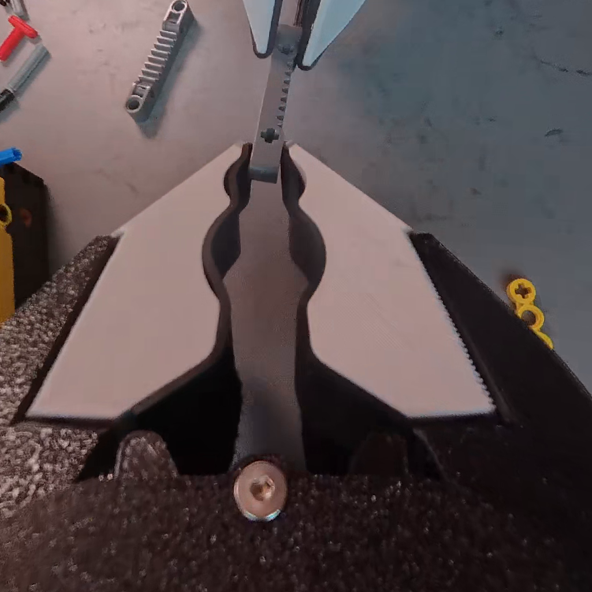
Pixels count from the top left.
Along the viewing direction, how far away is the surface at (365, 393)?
Somewhere near 2.8 inches.
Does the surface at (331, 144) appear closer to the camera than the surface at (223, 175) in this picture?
No.
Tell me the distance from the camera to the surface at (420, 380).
About 2.9 inches.
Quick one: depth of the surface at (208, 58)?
6.9 inches or so.
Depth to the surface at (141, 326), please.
Close to 3.1 inches.
